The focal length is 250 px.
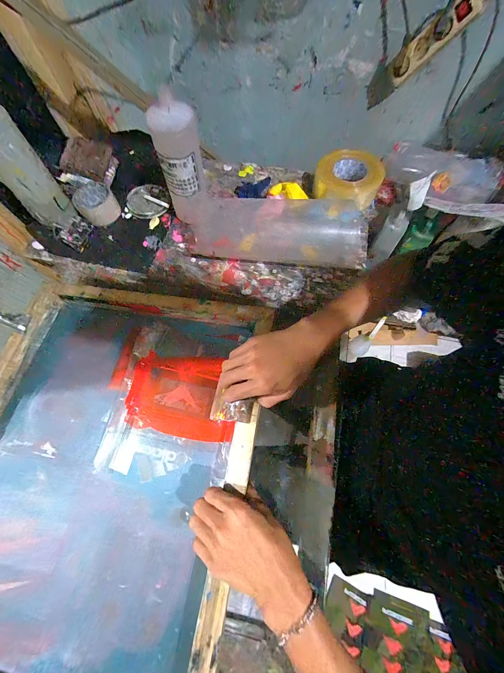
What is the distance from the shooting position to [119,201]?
24.07 inches

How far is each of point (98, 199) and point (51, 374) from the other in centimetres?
42.7

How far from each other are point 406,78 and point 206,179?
613mm

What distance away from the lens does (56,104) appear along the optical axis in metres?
0.687

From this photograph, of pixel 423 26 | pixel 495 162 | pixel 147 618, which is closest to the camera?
pixel 147 618

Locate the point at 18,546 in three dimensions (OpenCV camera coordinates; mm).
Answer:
(-337, 303, 365)

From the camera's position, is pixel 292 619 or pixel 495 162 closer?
pixel 292 619

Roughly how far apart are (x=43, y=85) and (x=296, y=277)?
0.819 m

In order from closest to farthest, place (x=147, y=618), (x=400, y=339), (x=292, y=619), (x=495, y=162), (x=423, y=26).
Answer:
(x=292, y=619) < (x=147, y=618) < (x=423, y=26) < (x=495, y=162) < (x=400, y=339)

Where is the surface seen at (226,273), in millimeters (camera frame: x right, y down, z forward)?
(-56, -137, 546)

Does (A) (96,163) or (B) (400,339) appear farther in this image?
(B) (400,339)

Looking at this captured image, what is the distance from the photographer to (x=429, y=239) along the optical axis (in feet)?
2.336

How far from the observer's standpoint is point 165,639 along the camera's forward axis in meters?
0.312

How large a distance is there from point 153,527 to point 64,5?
111.2 centimetres

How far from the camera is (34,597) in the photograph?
0.341m

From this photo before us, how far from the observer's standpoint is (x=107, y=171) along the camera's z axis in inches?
24.17

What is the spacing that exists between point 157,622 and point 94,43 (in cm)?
124.6

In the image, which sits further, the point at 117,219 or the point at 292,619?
the point at 117,219

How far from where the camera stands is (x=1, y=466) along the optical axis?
0.405m

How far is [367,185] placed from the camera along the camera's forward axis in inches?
22.20

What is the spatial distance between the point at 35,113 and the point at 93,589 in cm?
102.8

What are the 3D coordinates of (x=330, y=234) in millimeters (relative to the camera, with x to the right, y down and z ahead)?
(178, -229, 570)

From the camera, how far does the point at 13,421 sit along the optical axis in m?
0.432
